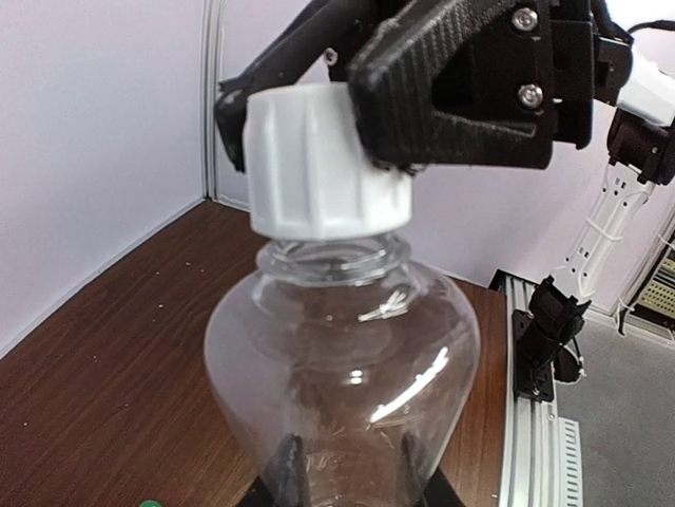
Quick one: depth of the spot at pixel 101,438, in centimetres? -> 31.8 cm
I need to know: is the bottle at pixel 343,359 over 5 cm from the camera? (Y/N) -> Y
camera to the spot at pixel 536,119 distance pls
Measure in centimetres. -> 7.6 cm
How far is the spot at pixel 638,314 from me, looking through this camera, in centimetres? -> 67.5 cm
Measure how far the bottle at pixel 343,359 and the spot at pixel 638,314 are from each other. Measure in centimetres. -> 96.0 cm
Looking at this photo, what's the depth of the spot at pixel 249,238, in centimetres? -> 69.0 cm
Tell me the distance from the camera to the spot at pixel 68,154. Measure in centimetres. -> 42.9 cm
